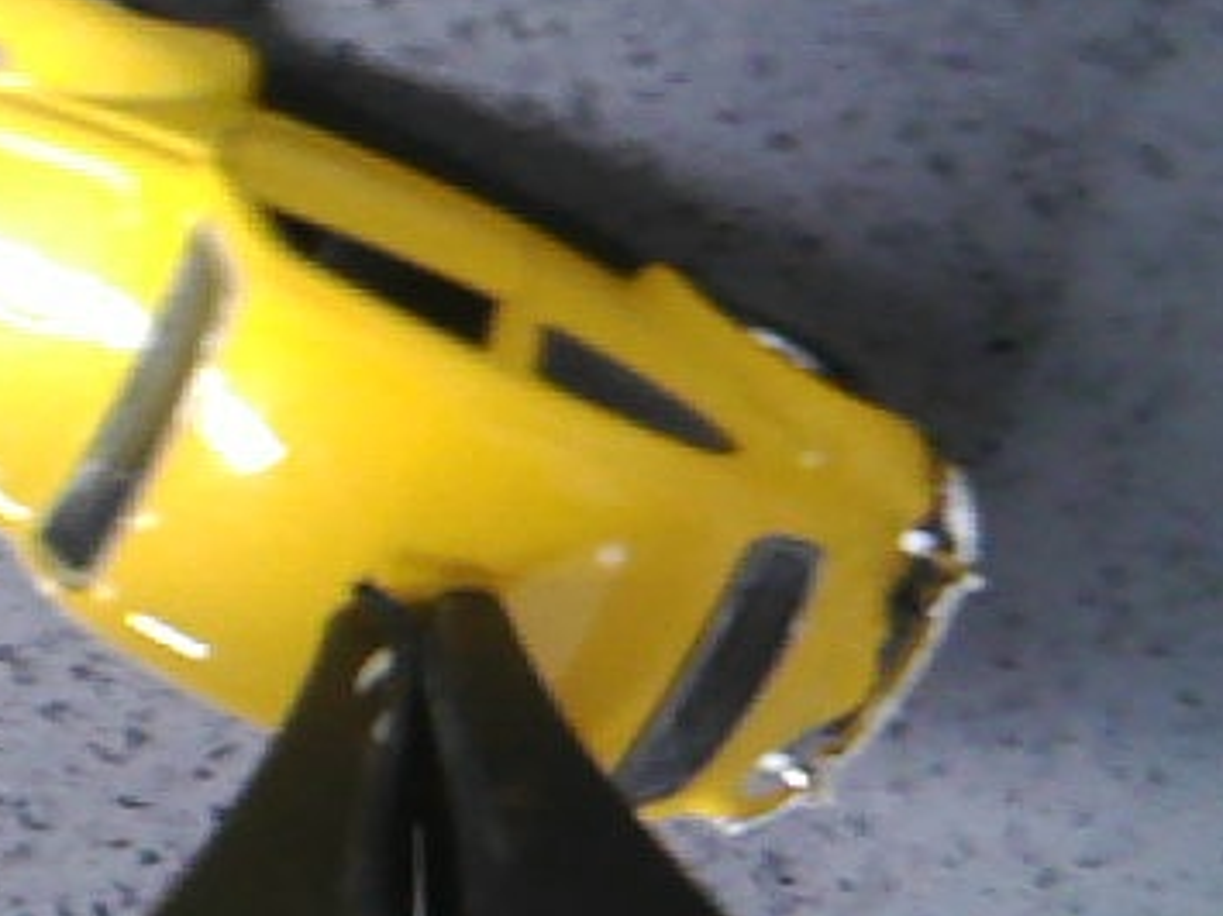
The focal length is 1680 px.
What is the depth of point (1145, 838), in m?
0.173
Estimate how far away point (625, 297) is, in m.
0.139
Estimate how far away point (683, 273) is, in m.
0.159
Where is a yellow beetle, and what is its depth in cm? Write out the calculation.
Pixel: (77, 297)
Opposite edges: (183, 686), (452, 186)
Span in pixels = √((452 - 183)² + (686 - 186)²) = 568 px
True span ≈ 4.5 cm
Distance from the camera = focal length · true span / span in pixels = 1680 · 4.5 / 568 = 13.3 cm
